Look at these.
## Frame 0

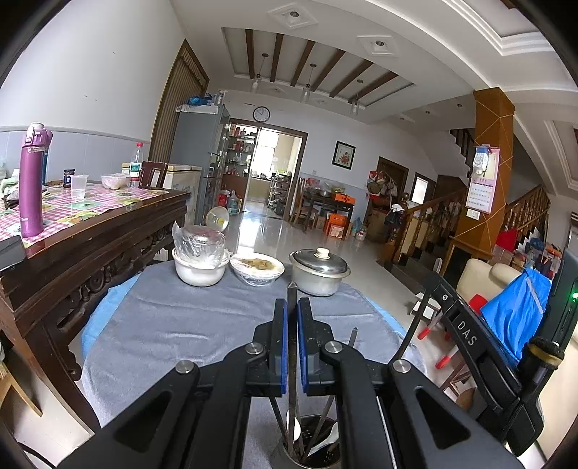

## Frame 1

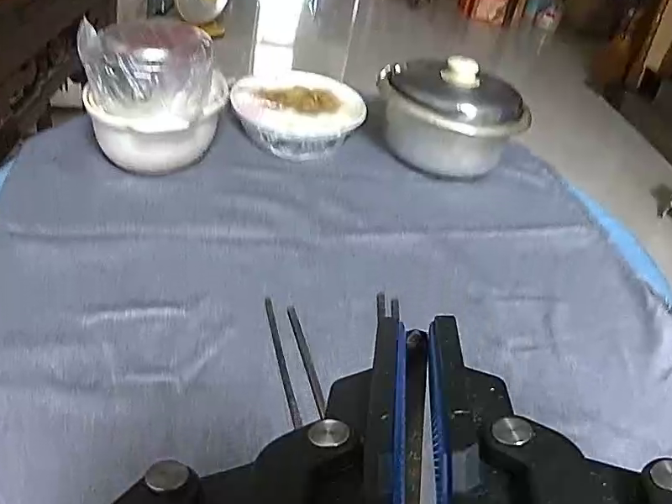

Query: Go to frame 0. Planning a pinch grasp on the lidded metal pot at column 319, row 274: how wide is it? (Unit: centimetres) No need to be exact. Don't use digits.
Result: Twenty centimetres.
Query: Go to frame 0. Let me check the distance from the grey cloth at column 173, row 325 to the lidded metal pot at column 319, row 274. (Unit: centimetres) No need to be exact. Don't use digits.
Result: Forty-four centimetres.
